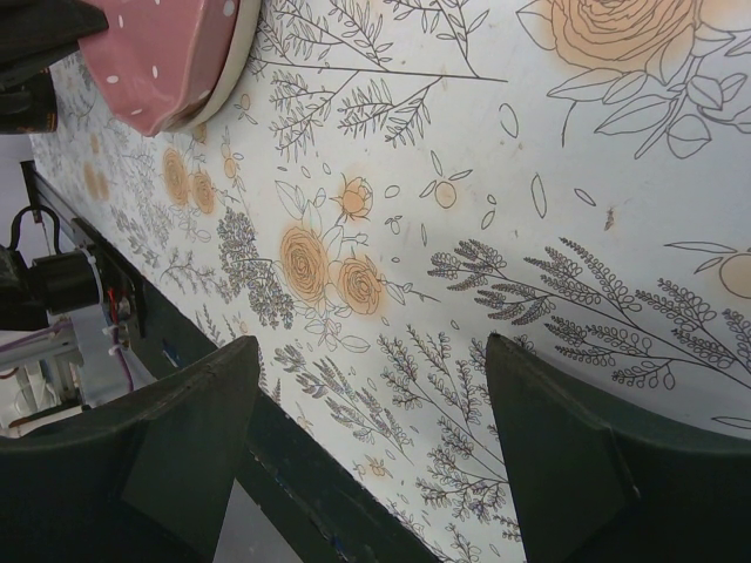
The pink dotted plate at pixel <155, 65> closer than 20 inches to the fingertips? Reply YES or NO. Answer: YES
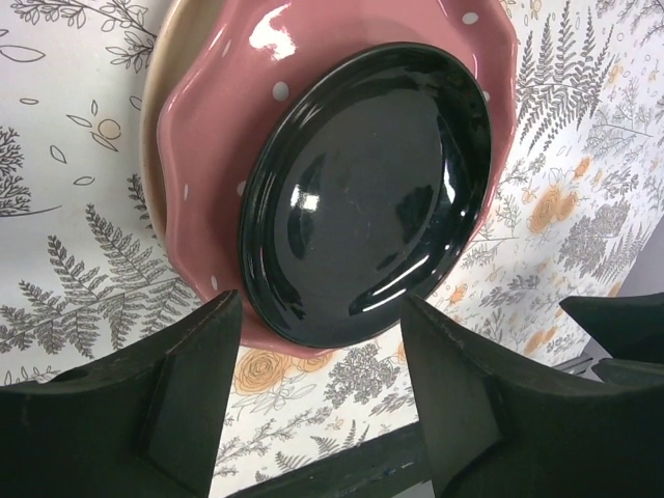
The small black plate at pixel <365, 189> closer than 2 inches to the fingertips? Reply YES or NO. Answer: NO
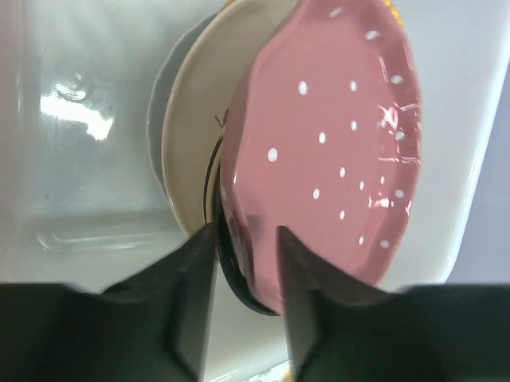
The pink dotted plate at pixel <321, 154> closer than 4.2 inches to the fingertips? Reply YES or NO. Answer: YES
